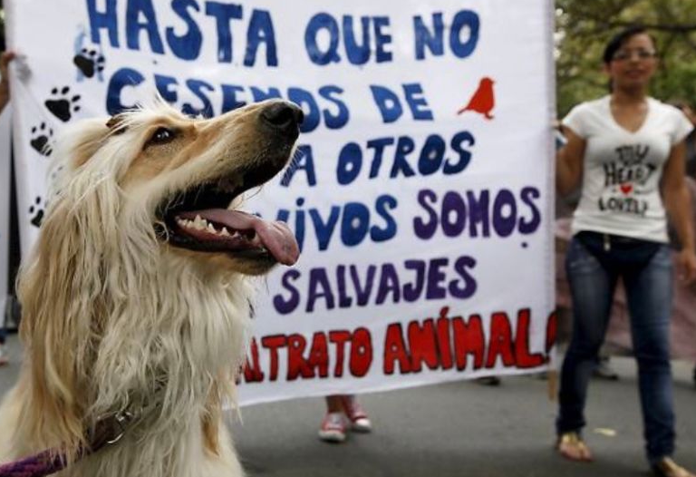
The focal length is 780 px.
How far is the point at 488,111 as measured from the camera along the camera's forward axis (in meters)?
3.79

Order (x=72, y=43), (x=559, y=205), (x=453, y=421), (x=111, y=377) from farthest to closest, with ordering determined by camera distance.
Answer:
(x=559, y=205)
(x=453, y=421)
(x=72, y=43)
(x=111, y=377)

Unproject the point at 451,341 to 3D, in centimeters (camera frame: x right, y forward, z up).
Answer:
(51, 383, -51)

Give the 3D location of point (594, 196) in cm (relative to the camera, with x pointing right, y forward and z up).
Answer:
(121, 381, 21)

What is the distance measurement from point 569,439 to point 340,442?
1.24 metres

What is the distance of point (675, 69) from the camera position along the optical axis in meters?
14.2

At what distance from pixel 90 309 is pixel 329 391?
1925 mm

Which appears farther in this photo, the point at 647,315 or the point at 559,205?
the point at 559,205

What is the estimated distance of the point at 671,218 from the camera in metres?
4.10

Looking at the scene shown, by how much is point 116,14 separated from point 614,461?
3.35 m

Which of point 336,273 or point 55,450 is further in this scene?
point 336,273

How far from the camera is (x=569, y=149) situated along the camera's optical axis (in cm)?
396

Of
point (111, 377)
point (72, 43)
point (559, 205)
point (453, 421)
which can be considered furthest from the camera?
point (559, 205)

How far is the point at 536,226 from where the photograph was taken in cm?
386

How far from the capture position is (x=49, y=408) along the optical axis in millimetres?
1966

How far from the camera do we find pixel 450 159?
12.3ft

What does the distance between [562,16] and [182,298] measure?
41.8 ft

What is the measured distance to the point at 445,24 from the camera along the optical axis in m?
3.77

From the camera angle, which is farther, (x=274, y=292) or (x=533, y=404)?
(x=533, y=404)

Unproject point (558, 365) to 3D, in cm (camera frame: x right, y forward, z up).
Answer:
(166, 613, -100)

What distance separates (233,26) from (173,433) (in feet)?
6.67

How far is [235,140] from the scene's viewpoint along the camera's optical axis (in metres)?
2.09

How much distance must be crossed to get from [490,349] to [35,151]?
7.53 ft
